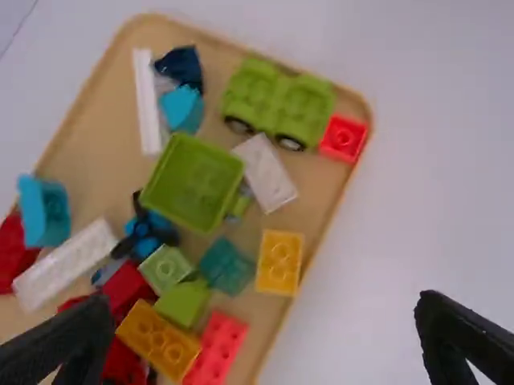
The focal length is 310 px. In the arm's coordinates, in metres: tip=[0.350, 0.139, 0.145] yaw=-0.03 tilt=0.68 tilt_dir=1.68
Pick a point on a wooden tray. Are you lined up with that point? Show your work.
Wooden tray: at (97, 156)
Going straight down, the gripper lands at: (286, 281)
Offset right in the image ~ -0.181 m
Offset up in the image ~ 0.115 m
Image right, in the arm's axes = (cos(yaw), sin(yaw)) = (cos(-0.03), sin(-0.03)) = (1.000, -0.030)
Image up, in the arm's axes = (-sin(yaw), cos(yaw)) = (0.030, 1.000)
Move = offset right * image right + offset up * image up = -0.181 * (1.000, -0.030) + 0.115 * (0.030, 1.000) = (-0.178, 0.120) m
Goal = tip + move = (0.350, 0.139) + (-0.178, 0.120) = (0.172, 0.259) m
Distance to move = sqrt((-0.178)**2 + 0.120**2) = 0.215 m
Lined up (within 0.02 m)? 0.215 >= 0.02, so no
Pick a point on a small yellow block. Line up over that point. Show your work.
Small yellow block: at (280, 261)
Going straight down, the gripper lands at: (286, 281)
Offset right in the image ~ -0.004 m
Offset up in the image ~ 0.016 m
Image right, in the arm's axes = (cos(yaw), sin(yaw)) = (cos(-0.03), sin(-0.03)) = (1.000, -0.030)
Image up, in the arm's axes = (-sin(yaw), cos(yaw)) = (0.030, 1.000)
Move = offset right * image right + offset up * image up = -0.004 * (1.000, -0.030) + 0.016 * (0.030, 1.000) = (-0.004, 0.016) m
Goal = tip + move = (0.350, 0.139) + (-0.004, 0.016) = (0.346, 0.155) m
Distance to move = sqrt((-0.004)**2 + 0.016**2) = 0.016 m
Lined up before moving (within 0.02 m)? 0.016 < 0.02, so yes
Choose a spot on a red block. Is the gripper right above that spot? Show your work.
Red block: at (344, 139)
Going straight down, the gripper lands at: (286, 281)
Offset right in the image ~ 0.051 m
Offset up in the image ~ 0.116 m
Image right, in the arm's axes = (cos(yaw), sin(yaw)) = (cos(-0.03), sin(-0.03)) = (1.000, -0.030)
Image up, in the arm's axes = (-sin(yaw), cos(yaw)) = (0.030, 1.000)
Move = offset right * image right + offset up * image up = 0.051 * (1.000, -0.030) + 0.116 * (0.030, 1.000) = (0.054, 0.114) m
Goal = tip + move = (0.350, 0.139) + (0.054, 0.114) = (0.404, 0.253) m
Distance to move = sqrt(0.054**2 + 0.114**2) = 0.126 m
Lined up (within 0.02 m)? 0.126 >= 0.02, so no
